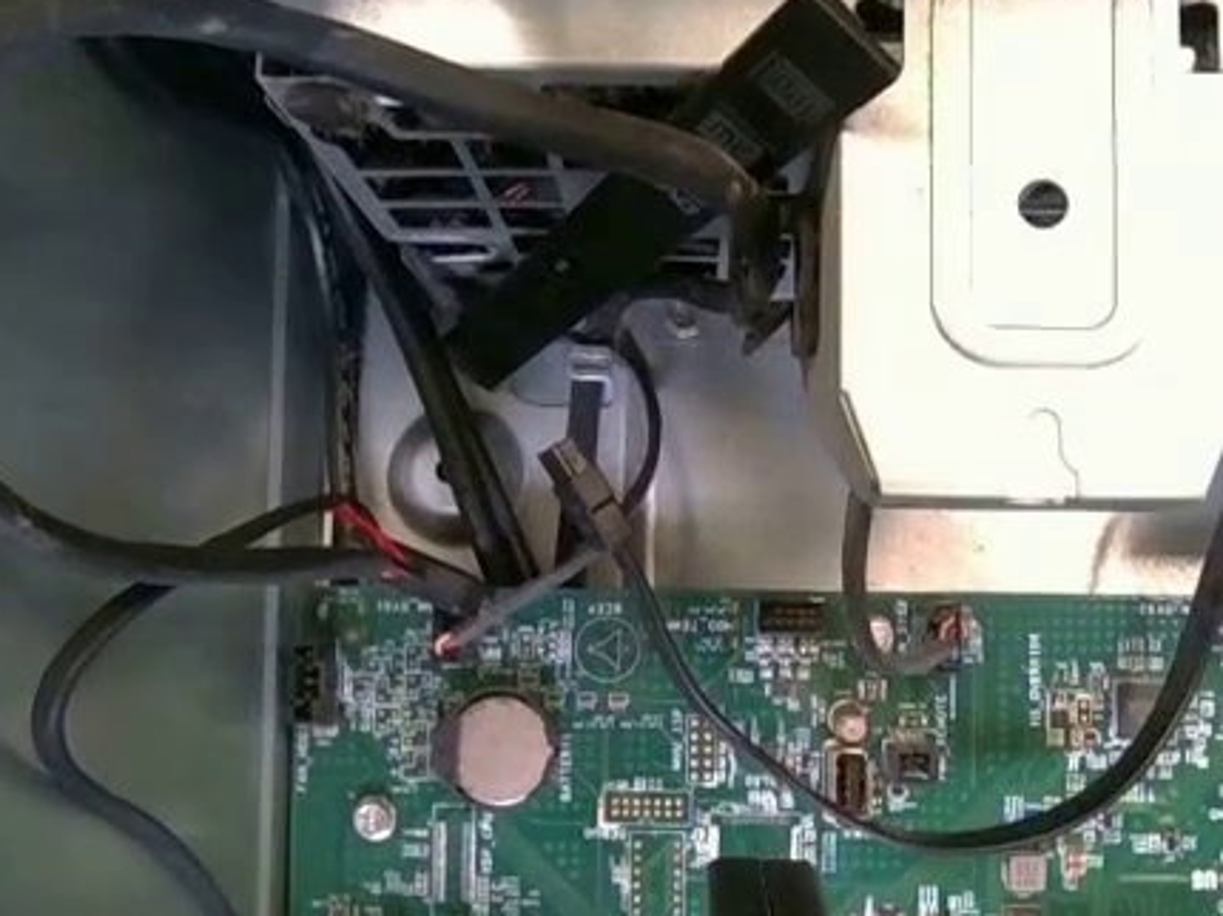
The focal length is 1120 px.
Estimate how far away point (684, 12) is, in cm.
13.8
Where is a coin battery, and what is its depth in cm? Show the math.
Position in the image: (501, 746)
Edges: (433, 751), (556, 751)
Apparent size = 556 − 433 = 123 px
Actual size ≈ 2.3 cm
Depth = focal length × actual size ÷ apparent size = 1120 × 2.3 ÷ 123 = 20.9 cm
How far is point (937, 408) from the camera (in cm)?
13.3
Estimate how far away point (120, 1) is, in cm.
10.4
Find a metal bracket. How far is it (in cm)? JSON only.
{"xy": [1031, 203], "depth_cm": 13.5}
